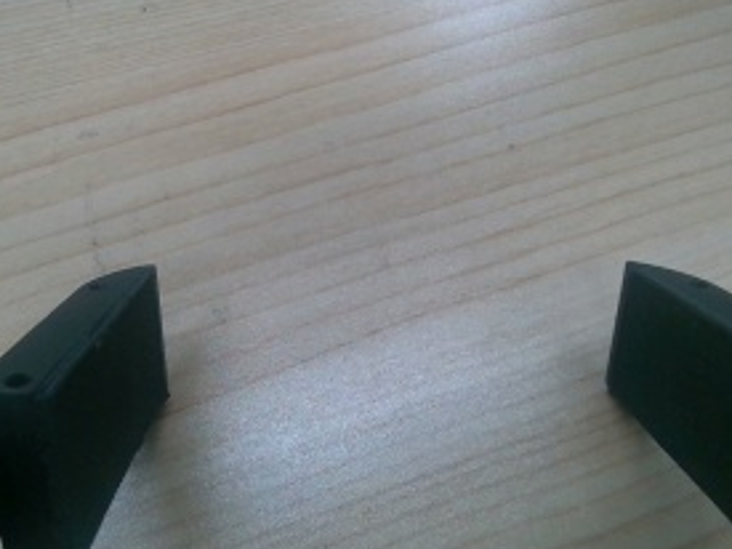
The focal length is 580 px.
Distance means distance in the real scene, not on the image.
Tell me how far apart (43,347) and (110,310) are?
11mm

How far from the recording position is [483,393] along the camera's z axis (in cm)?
10.7

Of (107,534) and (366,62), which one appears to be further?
(366,62)

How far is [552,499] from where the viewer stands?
10.0cm

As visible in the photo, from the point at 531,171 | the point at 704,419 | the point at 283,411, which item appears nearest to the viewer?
the point at 704,419

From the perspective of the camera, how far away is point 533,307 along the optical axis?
115mm

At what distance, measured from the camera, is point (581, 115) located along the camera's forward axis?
5.43 inches

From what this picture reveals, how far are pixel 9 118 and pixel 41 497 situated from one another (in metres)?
0.107

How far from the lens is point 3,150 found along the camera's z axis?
12.7cm

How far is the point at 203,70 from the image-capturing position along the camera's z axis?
0.460 ft

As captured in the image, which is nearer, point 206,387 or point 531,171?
point 206,387

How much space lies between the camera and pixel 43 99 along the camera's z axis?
134 mm

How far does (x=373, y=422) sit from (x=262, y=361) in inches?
0.93

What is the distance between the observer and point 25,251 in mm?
116

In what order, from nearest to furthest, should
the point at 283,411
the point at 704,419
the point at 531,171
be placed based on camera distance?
1. the point at 704,419
2. the point at 283,411
3. the point at 531,171

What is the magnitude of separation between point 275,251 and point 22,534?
69 millimetres

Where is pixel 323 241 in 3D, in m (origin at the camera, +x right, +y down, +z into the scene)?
(-0.009, -0.007, 0.120)

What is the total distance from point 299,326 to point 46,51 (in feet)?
0.333

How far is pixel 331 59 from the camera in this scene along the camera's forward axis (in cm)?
14.3

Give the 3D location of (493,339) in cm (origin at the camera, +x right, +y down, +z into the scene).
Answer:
(2.4, 1.2, 11.2)

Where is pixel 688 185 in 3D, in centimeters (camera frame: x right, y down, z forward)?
(7.0, -2.0, 13.0)
